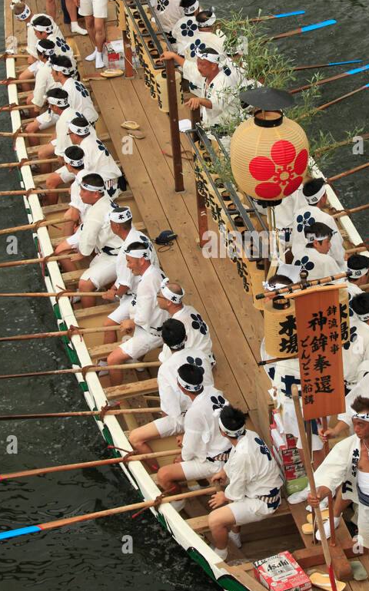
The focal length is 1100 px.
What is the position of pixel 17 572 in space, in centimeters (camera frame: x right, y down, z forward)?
(-205, 341, 1364)

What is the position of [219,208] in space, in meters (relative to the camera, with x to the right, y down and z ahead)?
(0.43, -1.08, 13.50)

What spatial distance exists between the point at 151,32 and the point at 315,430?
737 centimetres

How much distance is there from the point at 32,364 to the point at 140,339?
297cm

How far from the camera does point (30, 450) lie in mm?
15124

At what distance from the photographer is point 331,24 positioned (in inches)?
845

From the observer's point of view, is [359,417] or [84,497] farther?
[84,497]

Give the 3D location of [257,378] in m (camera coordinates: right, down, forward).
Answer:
(0.87, 1.00, 13.14)

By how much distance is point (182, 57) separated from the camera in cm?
1707

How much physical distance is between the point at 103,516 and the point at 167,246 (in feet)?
12.9

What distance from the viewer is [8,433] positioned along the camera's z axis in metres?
15.4

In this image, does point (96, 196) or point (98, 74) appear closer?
point (96, 196)

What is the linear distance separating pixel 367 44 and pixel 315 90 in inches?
304

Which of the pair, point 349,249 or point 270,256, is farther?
point 349,249

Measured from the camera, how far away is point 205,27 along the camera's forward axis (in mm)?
17423

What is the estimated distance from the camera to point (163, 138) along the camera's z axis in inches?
699

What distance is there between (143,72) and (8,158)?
4.35m

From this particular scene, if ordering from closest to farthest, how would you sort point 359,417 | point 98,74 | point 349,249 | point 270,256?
point 359,417, point 270,256, point 349,249, point 98,74

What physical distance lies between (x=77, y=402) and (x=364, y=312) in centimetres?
492

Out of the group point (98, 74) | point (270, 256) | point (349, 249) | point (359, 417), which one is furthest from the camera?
point (98, 74)

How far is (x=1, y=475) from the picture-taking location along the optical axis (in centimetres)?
1360

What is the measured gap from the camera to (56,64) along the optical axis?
17.9 m

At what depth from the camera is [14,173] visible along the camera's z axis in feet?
67.5
